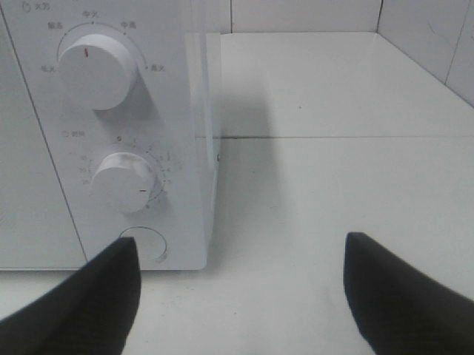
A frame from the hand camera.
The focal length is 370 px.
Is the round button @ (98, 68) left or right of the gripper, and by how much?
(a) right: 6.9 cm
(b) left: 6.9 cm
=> (b)
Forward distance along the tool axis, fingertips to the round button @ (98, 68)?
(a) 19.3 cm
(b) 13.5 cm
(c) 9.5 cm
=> (c)
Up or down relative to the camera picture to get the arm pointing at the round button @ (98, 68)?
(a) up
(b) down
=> (a)
